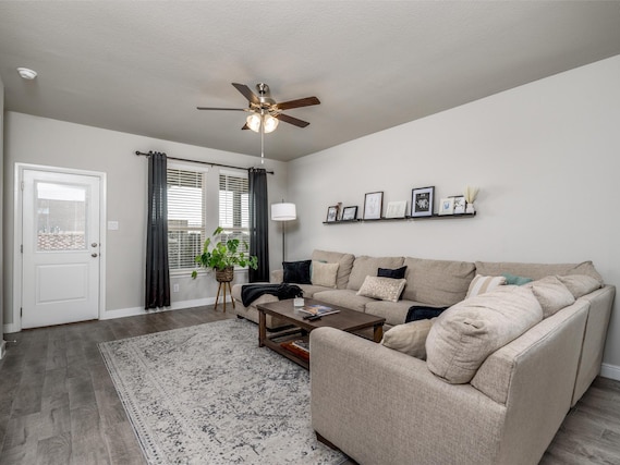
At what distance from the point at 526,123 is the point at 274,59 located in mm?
2484

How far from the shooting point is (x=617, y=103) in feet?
8.66

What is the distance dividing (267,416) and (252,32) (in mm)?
2657

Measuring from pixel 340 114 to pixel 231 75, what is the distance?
1.45 metres

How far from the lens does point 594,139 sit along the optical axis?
8.98ft

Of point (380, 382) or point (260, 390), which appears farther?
point (260, 390)

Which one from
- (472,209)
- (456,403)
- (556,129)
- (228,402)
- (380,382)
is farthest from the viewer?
(472,209)

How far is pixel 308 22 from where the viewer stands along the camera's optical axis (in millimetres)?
2242

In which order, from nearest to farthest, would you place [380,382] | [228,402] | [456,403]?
[456,403]
[380,382]
[228,402]

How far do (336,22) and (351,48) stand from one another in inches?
13.0

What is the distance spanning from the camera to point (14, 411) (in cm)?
214

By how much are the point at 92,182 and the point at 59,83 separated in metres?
1.62

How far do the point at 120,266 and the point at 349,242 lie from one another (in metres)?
3.36

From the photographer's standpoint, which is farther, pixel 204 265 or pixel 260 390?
pixel 204 265

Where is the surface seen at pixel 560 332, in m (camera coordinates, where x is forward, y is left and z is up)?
(1.40, -1.10, -0.44)

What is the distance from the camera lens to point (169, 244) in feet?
16.6

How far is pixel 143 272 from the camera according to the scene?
15.7 feet

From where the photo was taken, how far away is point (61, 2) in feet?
6.88

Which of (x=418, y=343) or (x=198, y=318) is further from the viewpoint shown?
(x=198, y=318)

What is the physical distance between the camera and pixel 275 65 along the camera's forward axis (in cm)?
278

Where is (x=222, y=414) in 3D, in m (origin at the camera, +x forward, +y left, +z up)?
(2.09, 0.57, -1.18)

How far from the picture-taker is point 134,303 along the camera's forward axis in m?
4.72

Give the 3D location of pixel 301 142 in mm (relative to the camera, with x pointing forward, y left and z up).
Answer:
(5044, 135, 1418)
